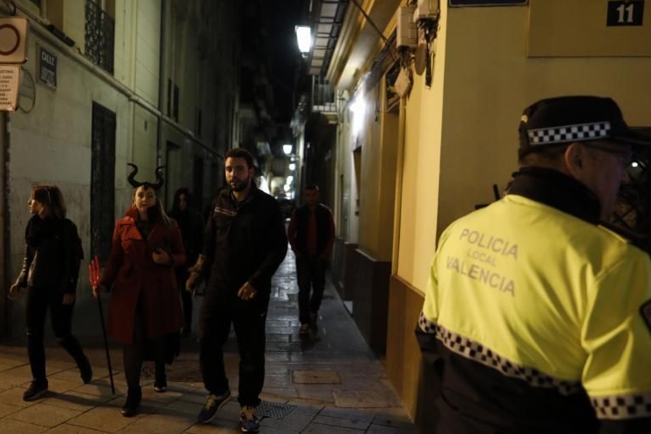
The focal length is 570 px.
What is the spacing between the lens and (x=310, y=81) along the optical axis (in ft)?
65.3

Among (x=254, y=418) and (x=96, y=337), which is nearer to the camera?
(x=254, y=418)

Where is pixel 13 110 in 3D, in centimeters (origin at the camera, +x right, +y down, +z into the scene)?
(-343, -117, 624)

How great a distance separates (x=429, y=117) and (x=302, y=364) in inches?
126

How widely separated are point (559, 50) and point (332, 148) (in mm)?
11432

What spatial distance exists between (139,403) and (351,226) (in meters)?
6.03

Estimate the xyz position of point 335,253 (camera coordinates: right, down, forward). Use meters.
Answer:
(0.22, 0.81, 12.58)

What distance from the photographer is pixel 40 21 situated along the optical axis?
7.46m

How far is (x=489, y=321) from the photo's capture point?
5.28 ft

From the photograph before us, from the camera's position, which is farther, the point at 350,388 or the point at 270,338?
the point at 270,338

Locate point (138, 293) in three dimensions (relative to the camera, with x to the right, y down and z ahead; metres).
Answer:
(-1.54, 0.63, 4.61)

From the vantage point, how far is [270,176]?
66952mm

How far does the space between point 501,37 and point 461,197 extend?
1.17 m

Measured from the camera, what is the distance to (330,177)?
603 inches

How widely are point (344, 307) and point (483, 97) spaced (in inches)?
248

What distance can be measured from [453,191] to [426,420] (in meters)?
1.74

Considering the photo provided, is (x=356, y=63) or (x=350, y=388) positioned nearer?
(x=350, y=388)

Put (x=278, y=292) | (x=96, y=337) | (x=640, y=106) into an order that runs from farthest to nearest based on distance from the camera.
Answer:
(x=278, y=292) > (x=96, y=337) > (x=640, y=106)

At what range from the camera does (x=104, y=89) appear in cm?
996

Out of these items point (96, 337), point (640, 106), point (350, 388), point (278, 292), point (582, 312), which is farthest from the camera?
point (278, 292)

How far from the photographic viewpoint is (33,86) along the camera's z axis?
7.32 m

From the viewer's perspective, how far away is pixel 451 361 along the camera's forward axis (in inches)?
69.7

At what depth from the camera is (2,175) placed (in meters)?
6.68
